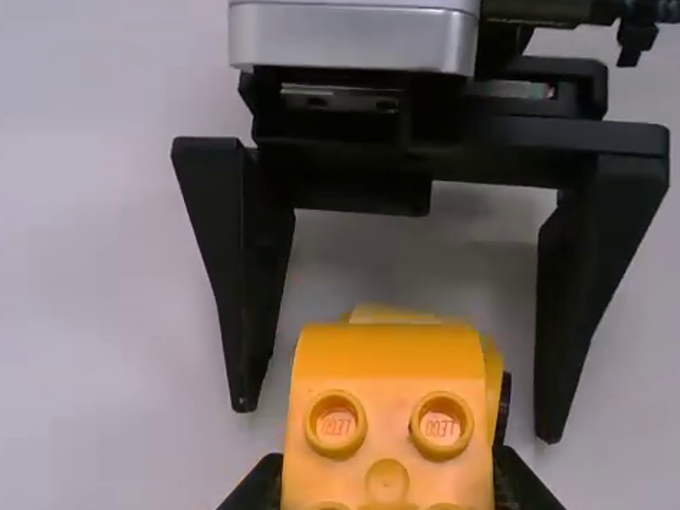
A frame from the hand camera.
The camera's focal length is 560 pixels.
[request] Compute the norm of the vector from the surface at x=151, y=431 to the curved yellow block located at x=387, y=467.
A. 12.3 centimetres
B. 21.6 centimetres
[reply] A. 12.3 centimetres
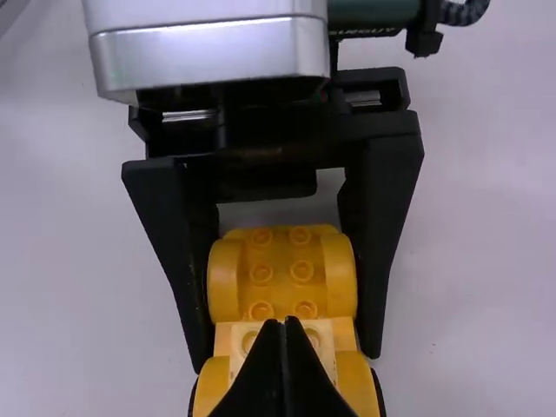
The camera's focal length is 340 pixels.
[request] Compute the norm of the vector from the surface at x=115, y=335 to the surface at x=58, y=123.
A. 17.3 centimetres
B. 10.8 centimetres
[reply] A. 17.3 centimetres
